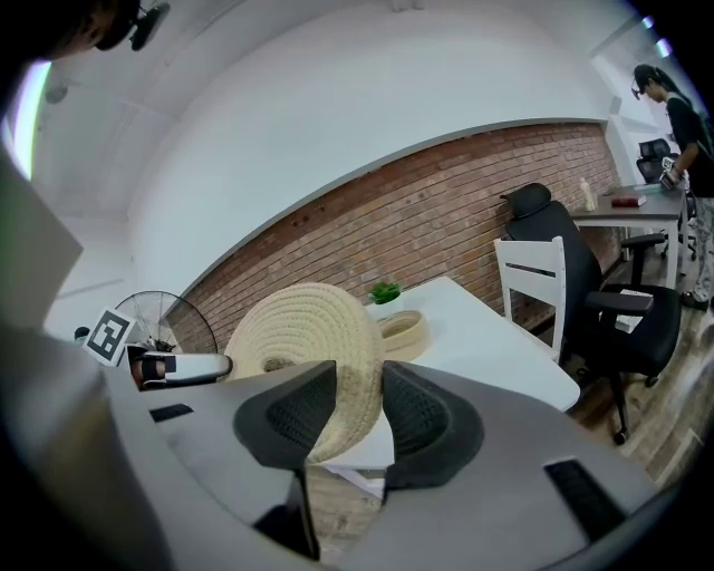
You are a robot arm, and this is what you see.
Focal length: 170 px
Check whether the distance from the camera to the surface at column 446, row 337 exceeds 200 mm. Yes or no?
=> yes
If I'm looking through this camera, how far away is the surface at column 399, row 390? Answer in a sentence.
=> The camera sees the surface at column 399, row 390 at a depth of 86 mm.
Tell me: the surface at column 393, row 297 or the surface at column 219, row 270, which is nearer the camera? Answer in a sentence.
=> In the comparison between the surface at column 393, row 297 and the surface at column 219, row 270, the closer to the camera is the surface at column 393, row 297.
